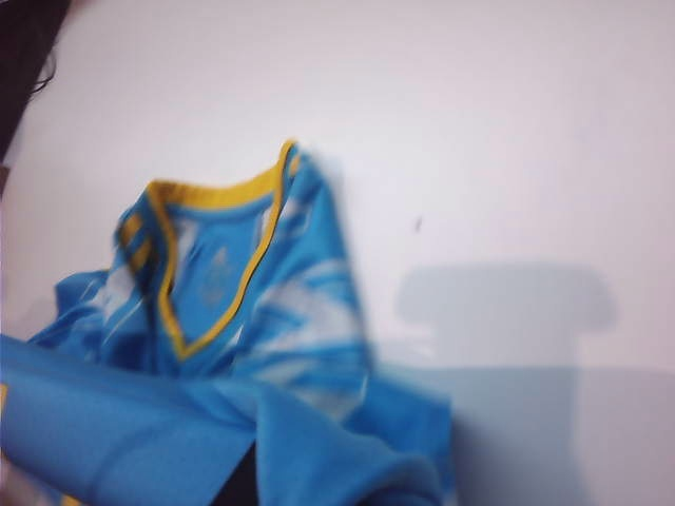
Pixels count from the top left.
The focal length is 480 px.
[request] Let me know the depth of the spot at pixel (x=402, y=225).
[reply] Maybe 247 mm.
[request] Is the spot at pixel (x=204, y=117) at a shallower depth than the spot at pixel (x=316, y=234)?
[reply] no
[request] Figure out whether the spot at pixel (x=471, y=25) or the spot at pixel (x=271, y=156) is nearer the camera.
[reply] It's the spot at pixel (x=471, y=25).
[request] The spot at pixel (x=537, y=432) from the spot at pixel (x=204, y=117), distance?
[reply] It's about 337 mm.
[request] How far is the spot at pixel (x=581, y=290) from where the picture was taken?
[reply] Looks like 187 mm.
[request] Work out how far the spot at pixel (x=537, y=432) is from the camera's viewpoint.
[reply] About 183 mm from the camera.
